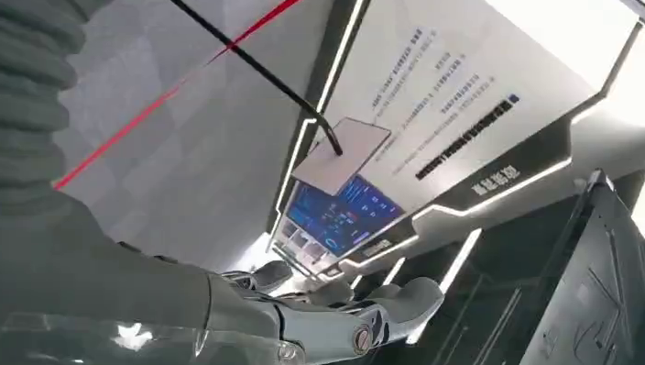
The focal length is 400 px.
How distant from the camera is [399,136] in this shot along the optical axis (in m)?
4.505

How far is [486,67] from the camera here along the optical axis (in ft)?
10.314

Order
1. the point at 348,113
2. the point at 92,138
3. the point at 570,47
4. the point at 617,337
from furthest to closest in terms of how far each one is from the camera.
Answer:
1. the point at 348,113
2. the point at 570,47
3. the point at 92,138
4. the point at 617,337

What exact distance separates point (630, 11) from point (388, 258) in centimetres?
532.5

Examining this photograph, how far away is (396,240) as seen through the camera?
6.761 metres

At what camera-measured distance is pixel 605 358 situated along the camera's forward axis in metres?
1.475

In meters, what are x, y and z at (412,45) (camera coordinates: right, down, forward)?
(0.787, -1.190, 3.438)

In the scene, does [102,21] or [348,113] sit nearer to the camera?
[102,21]

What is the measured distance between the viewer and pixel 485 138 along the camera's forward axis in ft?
12.205

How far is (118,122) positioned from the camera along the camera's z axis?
7.167 ft

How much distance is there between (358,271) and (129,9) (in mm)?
7220

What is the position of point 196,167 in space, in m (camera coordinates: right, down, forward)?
(-1.125, -0.134, 3.583)

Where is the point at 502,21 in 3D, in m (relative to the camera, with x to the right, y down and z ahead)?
(1.284, -1.146, 2.793)

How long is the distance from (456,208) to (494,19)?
2.606 meters

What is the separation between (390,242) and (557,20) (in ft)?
15.502

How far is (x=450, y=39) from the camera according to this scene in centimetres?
315.7

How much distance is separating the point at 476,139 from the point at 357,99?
139.3 centimetres

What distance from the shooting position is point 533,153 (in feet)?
11.463

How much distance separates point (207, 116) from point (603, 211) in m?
2.636

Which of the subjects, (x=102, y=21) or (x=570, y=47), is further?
(x=570, y=47)

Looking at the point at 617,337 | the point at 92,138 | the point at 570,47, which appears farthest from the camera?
the point at 570,47

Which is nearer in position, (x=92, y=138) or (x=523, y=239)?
(x=92, y=138)

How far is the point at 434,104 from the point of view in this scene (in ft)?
12.449
